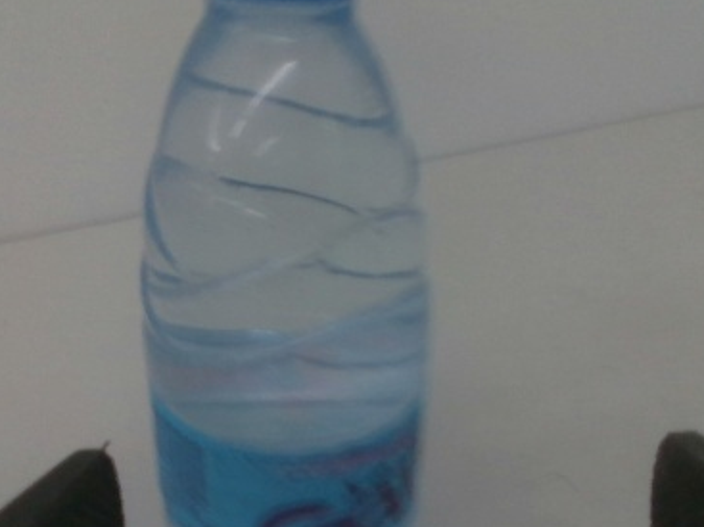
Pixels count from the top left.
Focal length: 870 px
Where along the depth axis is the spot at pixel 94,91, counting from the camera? 35.8 cm.
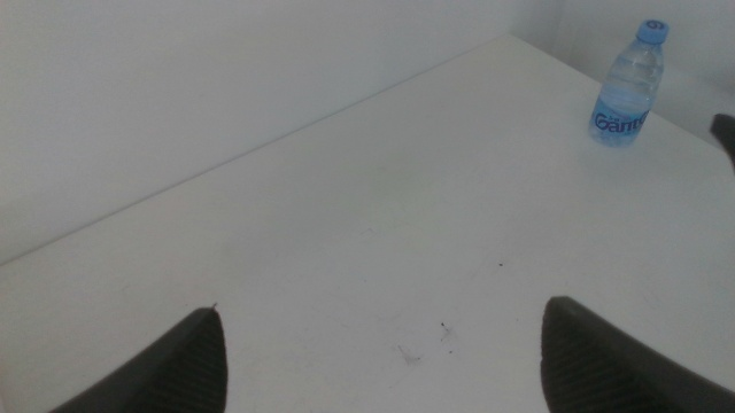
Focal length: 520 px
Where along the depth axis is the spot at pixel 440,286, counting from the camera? 55.6 cm.
